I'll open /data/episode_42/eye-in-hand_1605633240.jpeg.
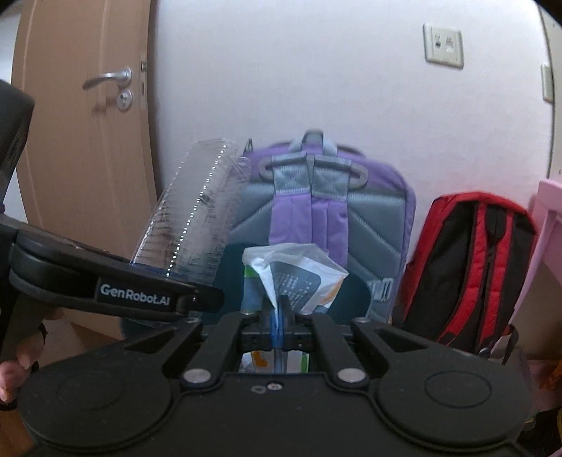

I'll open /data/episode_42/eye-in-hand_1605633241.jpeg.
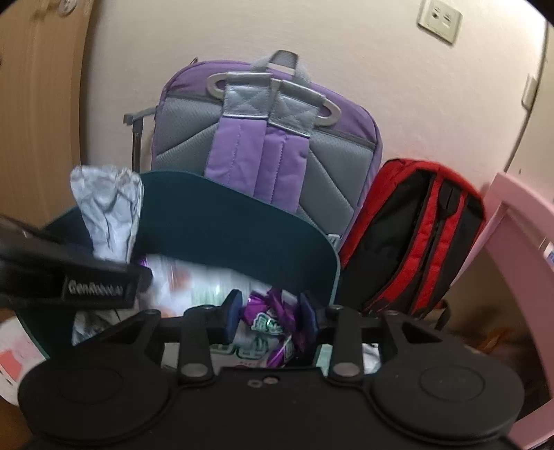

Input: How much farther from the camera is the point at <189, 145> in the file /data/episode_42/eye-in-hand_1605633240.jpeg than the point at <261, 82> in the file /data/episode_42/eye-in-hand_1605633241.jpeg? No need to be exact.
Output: 16 inches
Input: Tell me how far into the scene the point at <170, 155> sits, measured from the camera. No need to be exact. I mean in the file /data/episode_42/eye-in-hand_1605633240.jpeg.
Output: 26 inches
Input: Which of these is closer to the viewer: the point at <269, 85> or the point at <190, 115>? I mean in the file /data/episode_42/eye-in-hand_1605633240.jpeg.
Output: The point at <269, 85>
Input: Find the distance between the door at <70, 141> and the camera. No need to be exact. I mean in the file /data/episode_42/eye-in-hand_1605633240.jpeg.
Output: 23 inches
